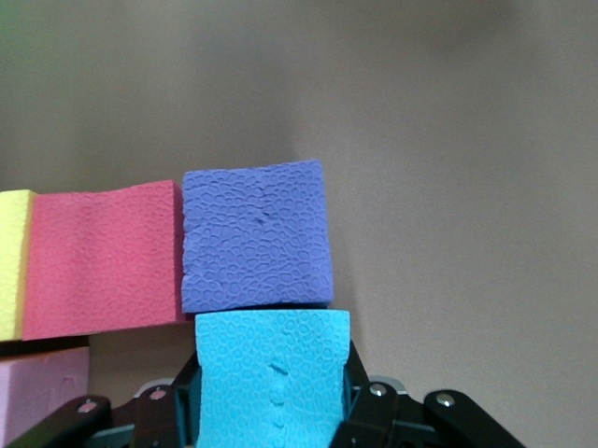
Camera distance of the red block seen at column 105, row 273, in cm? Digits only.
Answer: 13.9
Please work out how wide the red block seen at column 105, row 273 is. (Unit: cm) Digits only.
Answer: 6.0
